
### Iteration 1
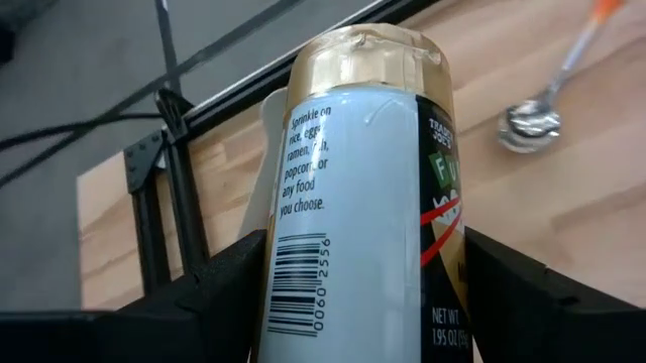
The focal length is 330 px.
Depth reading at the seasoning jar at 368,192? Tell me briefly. Depth: 0.076 metres.

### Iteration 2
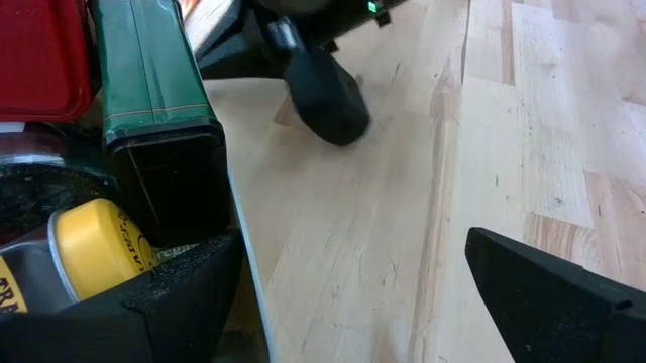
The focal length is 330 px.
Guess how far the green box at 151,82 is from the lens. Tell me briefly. Looks like 0.082 metres.
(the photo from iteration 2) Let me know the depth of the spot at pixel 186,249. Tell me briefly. 0.097 metres from the camera.
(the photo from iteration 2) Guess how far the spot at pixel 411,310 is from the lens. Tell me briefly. About 0.164 metres from the camera.
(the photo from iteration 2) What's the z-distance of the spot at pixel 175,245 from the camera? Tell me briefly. I'd say 0.096 metres.
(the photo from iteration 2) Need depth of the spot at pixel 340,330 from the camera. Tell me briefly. About 0.157 metres.
